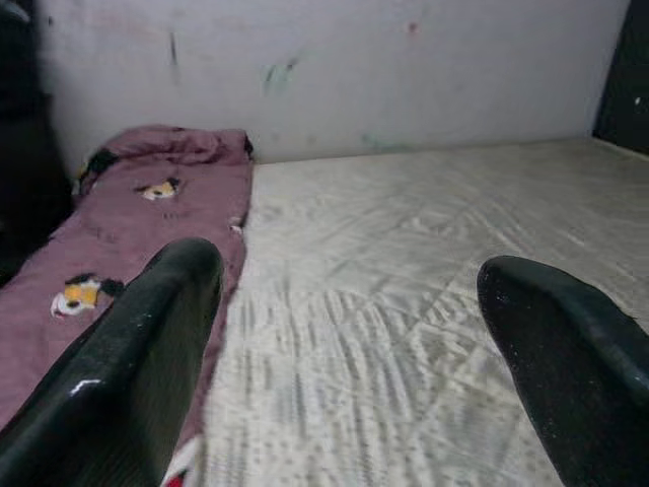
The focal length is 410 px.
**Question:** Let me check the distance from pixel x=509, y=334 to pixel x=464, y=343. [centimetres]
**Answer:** 55.5 cm

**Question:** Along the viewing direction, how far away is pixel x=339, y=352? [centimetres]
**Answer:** 60.0 cm

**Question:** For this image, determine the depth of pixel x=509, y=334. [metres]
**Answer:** 0.091 m

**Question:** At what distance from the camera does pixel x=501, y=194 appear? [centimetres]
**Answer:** 107.3 cm

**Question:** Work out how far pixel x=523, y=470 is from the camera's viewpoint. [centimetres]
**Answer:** 43.5 cm

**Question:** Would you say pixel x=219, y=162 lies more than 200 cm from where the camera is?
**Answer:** no

